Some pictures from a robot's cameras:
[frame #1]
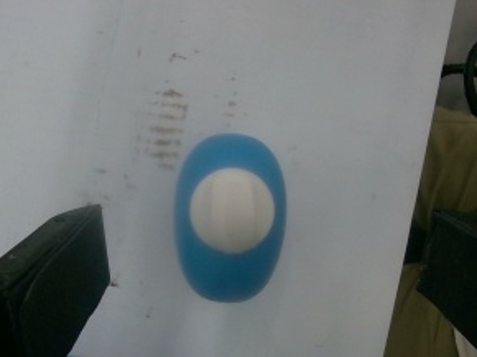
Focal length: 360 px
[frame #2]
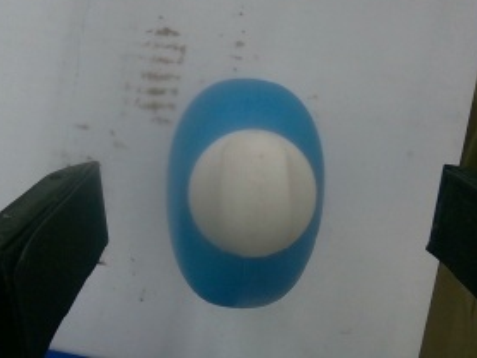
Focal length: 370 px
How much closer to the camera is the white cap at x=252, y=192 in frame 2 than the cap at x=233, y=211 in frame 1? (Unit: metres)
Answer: 0.044 metres.
